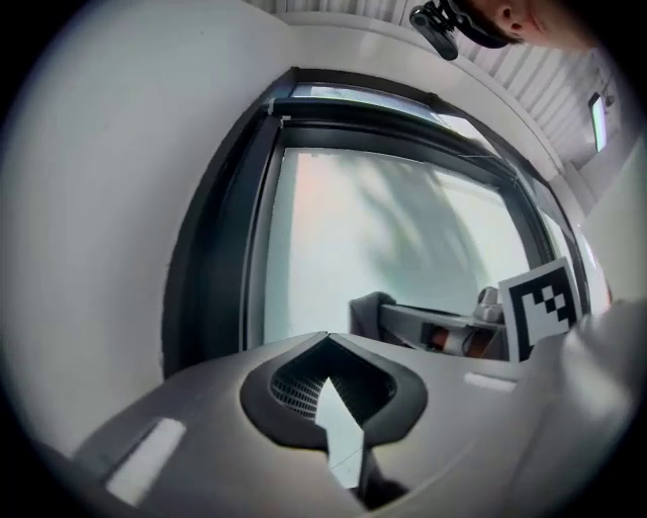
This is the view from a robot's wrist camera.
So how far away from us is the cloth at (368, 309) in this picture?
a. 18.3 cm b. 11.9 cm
a
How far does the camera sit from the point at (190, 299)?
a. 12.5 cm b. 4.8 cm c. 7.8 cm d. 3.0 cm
a
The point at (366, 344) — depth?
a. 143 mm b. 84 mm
b
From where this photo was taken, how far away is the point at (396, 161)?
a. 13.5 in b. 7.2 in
a
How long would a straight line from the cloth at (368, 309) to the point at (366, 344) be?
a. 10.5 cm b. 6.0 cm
a
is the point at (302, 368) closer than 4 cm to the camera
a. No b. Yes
a
